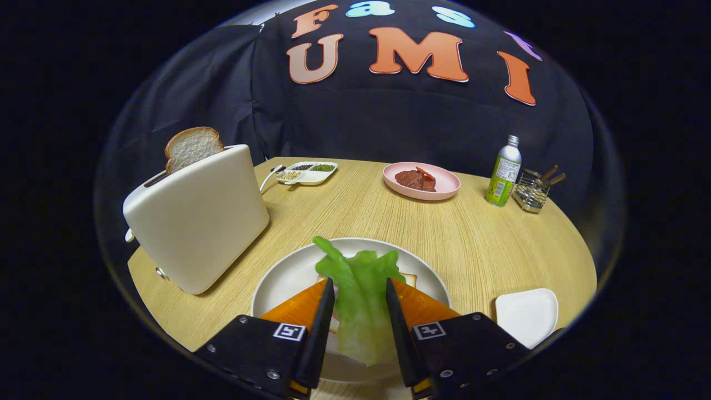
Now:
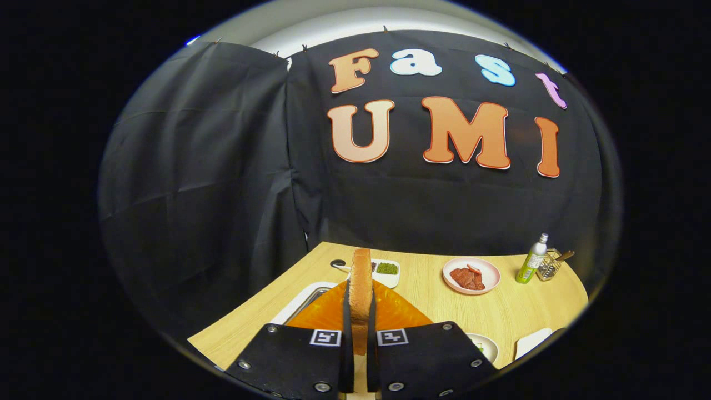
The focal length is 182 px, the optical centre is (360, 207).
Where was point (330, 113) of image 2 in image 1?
[288, 52]
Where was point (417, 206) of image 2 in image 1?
[368, 117]
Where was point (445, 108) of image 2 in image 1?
[392, 34]
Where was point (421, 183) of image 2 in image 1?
[369, 94]
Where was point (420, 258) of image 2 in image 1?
[367, 164]
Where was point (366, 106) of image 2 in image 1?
[319, 41]
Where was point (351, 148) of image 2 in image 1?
[304, 73]
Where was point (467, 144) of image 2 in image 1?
[415, 58]
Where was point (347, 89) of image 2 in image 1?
[305, 33]
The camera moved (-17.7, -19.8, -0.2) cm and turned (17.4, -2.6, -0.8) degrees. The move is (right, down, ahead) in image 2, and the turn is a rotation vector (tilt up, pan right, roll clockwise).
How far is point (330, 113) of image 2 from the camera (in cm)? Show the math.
Same point in image 1: (288, 52)
Lens distortion: too large to triangulate
Depth by eye ≈ 78.5 cm
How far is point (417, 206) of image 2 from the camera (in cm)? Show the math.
Same point in image 1: (368, 117)
Lens distortion: too large to triangulate
Depth by eye ≈ 74.7 cm
